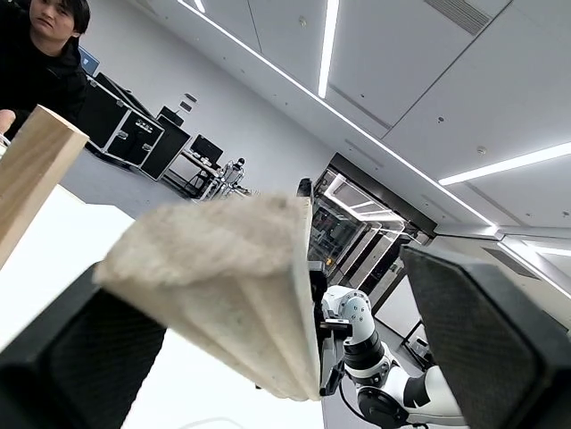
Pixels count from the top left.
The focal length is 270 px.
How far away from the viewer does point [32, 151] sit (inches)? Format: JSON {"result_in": 7.8}
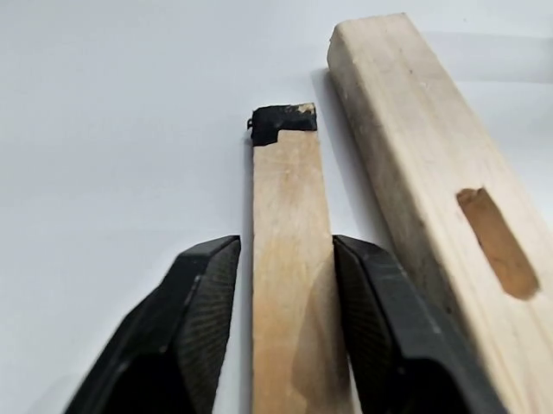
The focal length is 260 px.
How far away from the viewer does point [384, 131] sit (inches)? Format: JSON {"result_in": 4.2}
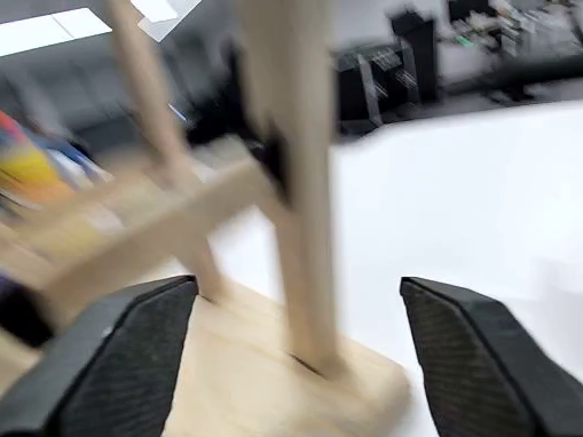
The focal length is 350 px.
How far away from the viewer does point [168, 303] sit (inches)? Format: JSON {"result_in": 3.2}
